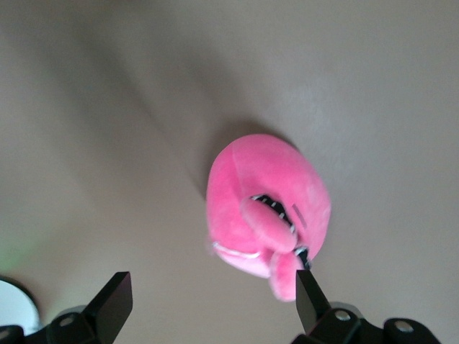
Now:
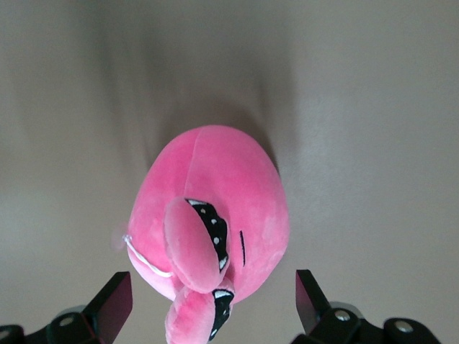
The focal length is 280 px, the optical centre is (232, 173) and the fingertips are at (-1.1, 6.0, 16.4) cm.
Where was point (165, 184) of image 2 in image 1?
[226, 195]
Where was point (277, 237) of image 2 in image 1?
[320, 199]
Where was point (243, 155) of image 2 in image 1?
[271, 151]
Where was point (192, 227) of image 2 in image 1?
[264, 211]
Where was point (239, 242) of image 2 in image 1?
[295, 213]
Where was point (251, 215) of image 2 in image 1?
[295, 191]
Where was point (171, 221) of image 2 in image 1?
[249, 213]
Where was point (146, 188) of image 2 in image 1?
[213, 203]
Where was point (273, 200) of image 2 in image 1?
[306, 173]
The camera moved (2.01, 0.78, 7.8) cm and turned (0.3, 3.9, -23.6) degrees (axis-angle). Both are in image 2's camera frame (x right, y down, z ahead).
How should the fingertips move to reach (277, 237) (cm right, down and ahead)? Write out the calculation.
Same point in image 1: (320, 199)
Lens distortion: small
With the camera's turn undone = (320, 199) rotated by (-0.3, -3.9, 23.6) degrees = (282, 229)
Parallax in y = 229 - 237 = -8 px, too small to triangulate
Depth by eye ~ 25.8 cm
Right of the camera = (x - centre x) * depth / focal length = (277 - 232) * 25.8 / 280 = 4.1 cm
Down from the camera = (y - centre y) * depth / focal length = (237 - 173) * 25.8 / 280 = 5.9 cm
Offset = (right, down, depth) - fingertips = (4.1, 5.9, 25.8) - (-1.1, 6.0, 16.4) = (5.2, -0.1, 9.4) cm
Is that point where the fingertips would close? no
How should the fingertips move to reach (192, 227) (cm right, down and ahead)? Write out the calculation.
Same point in image 1: (264, 211)
Lens distortion: small
With the camera's turn undone = (264, 211) rotated by (-0.3, -3.9, 23.6) degrees = (227, 218)
Parallax in x = 227 - 192 = 35 px
Pixels from centre = 227 - 232 = -5 px
Depth = (focal length * move right - pixels from centre * move ahead) / parallax = (280 * 2.01 - (-5) * 7.8) / 35 = (562.8 - (-39)) / 35 = 601.8 / 35 = 17.2 cm
Right of the camera = (x - centre x) * depth / focal length = (192 - 232) * 17.2 / 280 = -2.5 cm
Down from the camera = (y - centre y) * depth / focal length = (227 - 173) * 17.2 / 280 = 3.3 cm
Offset = (right, down, depth) - fingertips = (-2.5, 3.3, 17.2) - (-1.1, 6.0, 16.4) = (-1.4, -2.7, 0.8) cm
Is that point where the fingertips would close? no
